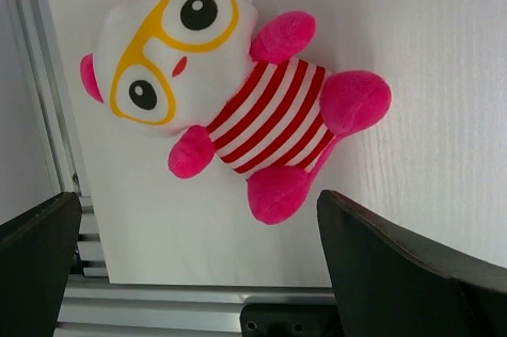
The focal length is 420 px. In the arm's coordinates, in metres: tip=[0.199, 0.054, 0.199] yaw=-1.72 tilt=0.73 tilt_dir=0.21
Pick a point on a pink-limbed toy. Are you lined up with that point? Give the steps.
Pink-limbed toy: pixel (258, 122)
Spot straight below the gripper: (258, 142)
Offset right in the image ≈ 0.000 m
Offset up in the image ≈ 0.013 m
Image right, in the arm's axes = (cos(yaw), sin(yaw)) = (cos(-1.72), sin(-1.72)) = (-0.149, -0.989)
Image up, in the arm's axes = (-sin(yaw), cos(yaw)) = (0.989, -0.149)
Move = offset right × image right + offset up × image up = 0.000 × (-0.149, -0.989) + 0.013 × (0.989, -0.149) = (0.013, -0.002) m
Goal = tip + move = (0.199, 0.054) + (0.013, -0.002) = (0.212, 0.052) m
Length of the move = √(0.013² + (-0.002)²) = 0.013 m
Lined up (within 0.02 m)? 0.013 < 0.02, so yes
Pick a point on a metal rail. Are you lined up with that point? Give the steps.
Metal rail: pixel (50, 106)
Spot straight below the gripper: (258, 142)
Offset right in the image ≈ -0.218 m
Offset up in the image ≈ 0.011 m
Image right, in the arm's axes = (cos(yaw), sin(yaw)) = (cos(-1.72), sin(-1.72)) = (-0.149, -0.989)
Image up, in the arm's axes = (-sin(yaw), cos(yaw)) = (0.989, -0.149)
Move = offset right × image right + offset up × image up = -0.218 × (-0.149, -0.989) + 0.011 × (0.989, -0.149) = (0.043, 0.214) m
Goal = tip + move = (0.199, 0.054) + (0.043, 0.214) = (0.242, 0.268) m
Length of the move = √(0.043² + 0.214²) = 0.218 m
Lined up (within 0.02 m)? 0.218 ≥ 0.02, so no
